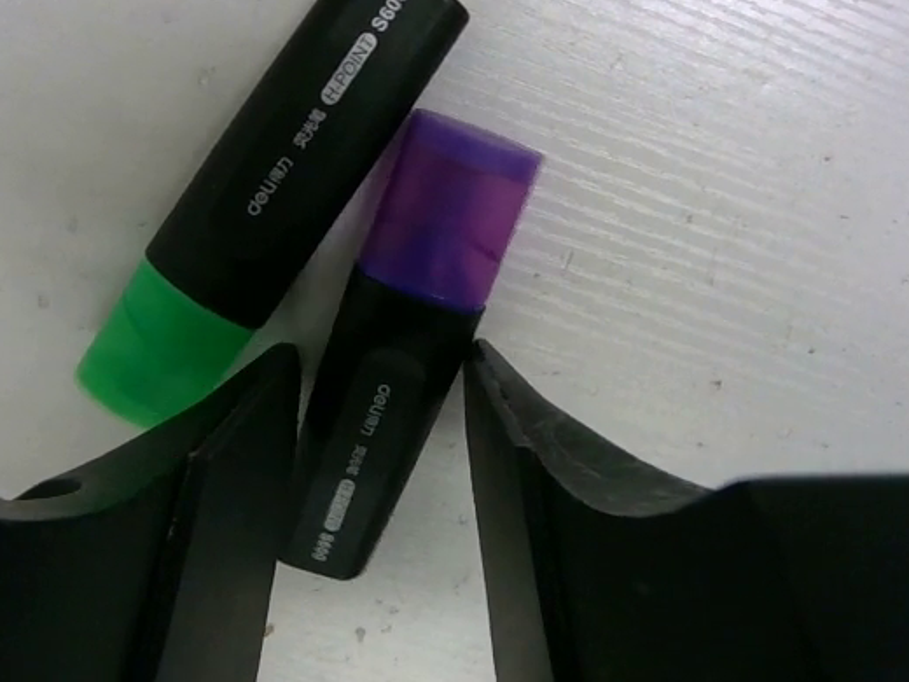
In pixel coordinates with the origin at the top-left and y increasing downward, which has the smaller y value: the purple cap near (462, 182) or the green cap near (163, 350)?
the purple cap
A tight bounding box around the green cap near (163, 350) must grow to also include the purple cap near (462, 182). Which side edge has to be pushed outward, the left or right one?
right
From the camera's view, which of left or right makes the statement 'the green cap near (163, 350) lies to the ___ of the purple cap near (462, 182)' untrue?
right
